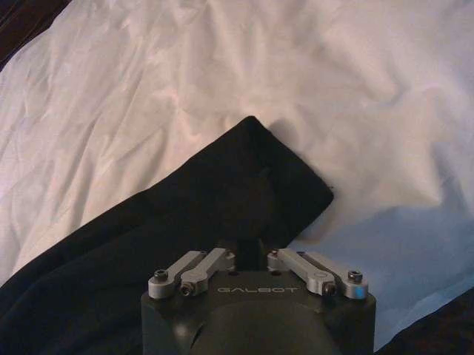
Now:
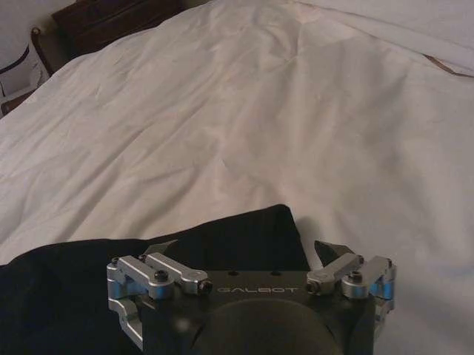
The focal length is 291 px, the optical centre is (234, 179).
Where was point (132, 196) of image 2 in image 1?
[118, 174]
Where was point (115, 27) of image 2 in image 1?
out of view
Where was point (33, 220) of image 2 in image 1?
[32, 238]
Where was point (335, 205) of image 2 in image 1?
[291, 100]
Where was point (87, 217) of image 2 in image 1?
[84, 210]
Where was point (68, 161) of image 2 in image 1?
[36, 178]
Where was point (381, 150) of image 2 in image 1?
[309, 46]
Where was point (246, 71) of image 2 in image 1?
[167, 31]
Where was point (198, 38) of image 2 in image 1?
[103, 20]
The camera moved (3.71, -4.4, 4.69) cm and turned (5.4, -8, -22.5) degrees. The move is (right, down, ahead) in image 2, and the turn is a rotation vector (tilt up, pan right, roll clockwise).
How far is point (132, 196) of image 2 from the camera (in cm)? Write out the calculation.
Same point in image 1: (118, 174)
Lens distortion: small
Corrected for the turn = (118, 174) rotated by (-5.4, 8, 22.5) degrees = (167, 166)
Disparity in x = 167 - 132 = 35 px
Pixels from centre = 167 - 234 = -67 px
Depth = (focal length * move right - pixels from centre * move ahead) / disparity = (291 * 3.71 - (-67) * 4.69) / 35 = (1079.61 - (-314.23)) / 35 = 1393.84 / 35 = 39.8 cm
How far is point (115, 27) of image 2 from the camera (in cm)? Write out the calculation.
Same point in image 1: out of view, so can't triangulate
Depth ~ 271.6 cm
